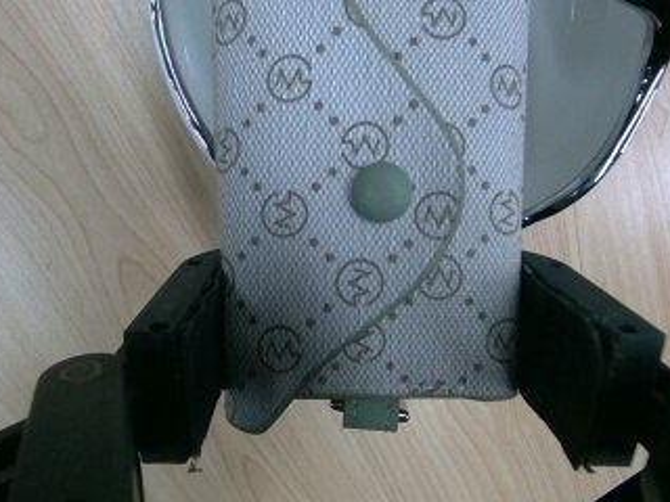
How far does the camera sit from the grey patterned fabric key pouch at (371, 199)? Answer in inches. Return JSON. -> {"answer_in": 3.1}
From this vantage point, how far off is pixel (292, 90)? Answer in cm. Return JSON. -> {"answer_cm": 7.8}
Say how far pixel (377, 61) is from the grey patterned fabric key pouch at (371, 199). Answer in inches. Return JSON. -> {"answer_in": 0.9}
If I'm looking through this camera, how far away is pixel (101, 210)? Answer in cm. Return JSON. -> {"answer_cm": 17.9}
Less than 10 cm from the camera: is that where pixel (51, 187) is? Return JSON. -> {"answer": false}
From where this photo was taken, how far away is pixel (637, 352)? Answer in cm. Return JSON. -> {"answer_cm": 6.6}
